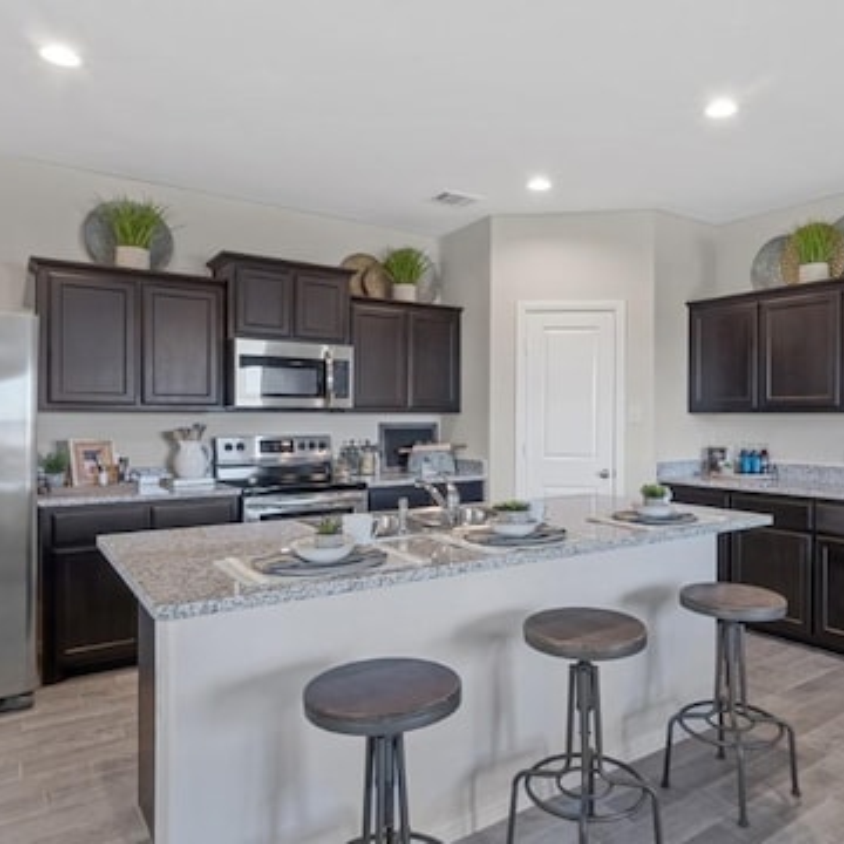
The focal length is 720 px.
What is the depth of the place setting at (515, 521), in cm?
250.8
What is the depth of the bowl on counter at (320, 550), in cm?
205.7
